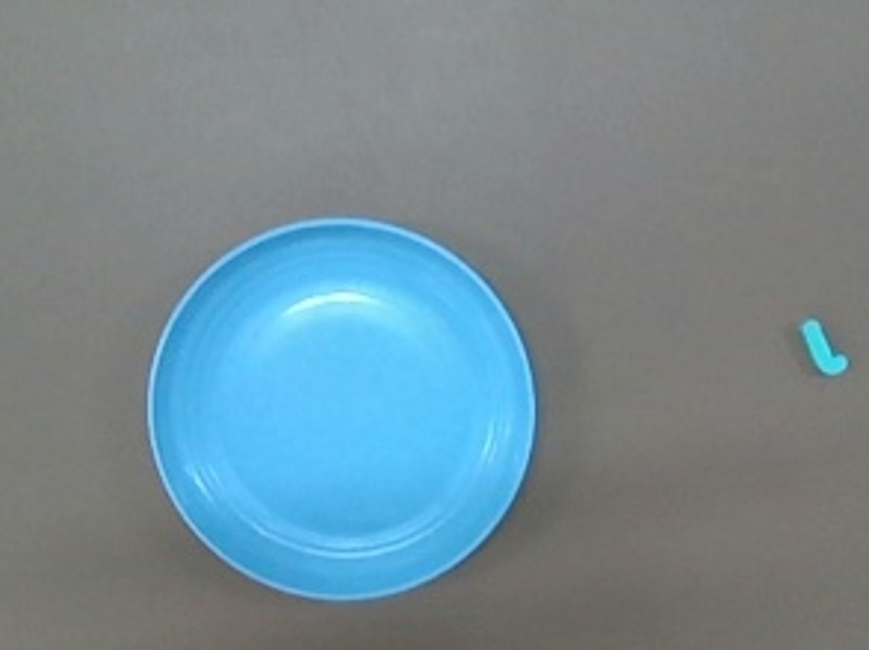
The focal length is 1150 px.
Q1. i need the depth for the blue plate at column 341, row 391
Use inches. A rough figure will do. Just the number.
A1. 24

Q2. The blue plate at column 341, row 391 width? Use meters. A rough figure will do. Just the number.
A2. 0.20

